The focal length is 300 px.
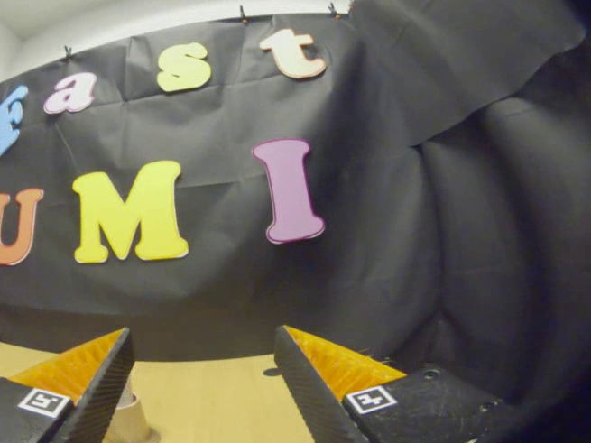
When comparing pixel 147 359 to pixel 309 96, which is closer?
pixel 147 359

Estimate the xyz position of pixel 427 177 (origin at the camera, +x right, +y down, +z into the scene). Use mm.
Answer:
(418, -139, 821)

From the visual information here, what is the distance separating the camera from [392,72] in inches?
34.00

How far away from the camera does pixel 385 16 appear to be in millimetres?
786

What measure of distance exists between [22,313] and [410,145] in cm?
142.8

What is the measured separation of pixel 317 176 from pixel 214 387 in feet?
2.194

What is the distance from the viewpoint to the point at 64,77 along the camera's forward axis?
82.3 centimetres

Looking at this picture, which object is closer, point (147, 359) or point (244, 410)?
point (244, 410)

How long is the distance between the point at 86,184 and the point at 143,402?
0.763m

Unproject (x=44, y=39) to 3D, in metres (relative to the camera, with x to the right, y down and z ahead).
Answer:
(-1.957, -1.807, 1.259)

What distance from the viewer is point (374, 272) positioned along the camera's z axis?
77.7 centimetres

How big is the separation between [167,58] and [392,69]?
0.865 m

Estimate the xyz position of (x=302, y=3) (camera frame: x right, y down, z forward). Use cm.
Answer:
(22.9, -177.1, 156.2)

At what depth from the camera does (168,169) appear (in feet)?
2.590

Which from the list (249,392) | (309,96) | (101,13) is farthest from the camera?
(101,13)

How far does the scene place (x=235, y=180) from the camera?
2.579ft

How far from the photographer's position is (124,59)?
33.95 inches

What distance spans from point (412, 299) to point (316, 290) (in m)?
0.294

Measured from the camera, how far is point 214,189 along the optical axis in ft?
2.562

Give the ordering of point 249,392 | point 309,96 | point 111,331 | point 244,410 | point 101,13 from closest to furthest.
point 244,410
point 249,392
point 111,331
point 309,96
point 101,13

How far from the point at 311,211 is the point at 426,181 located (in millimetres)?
382

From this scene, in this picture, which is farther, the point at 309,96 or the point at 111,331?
the point at 309,96

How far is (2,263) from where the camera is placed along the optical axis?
62.5cm
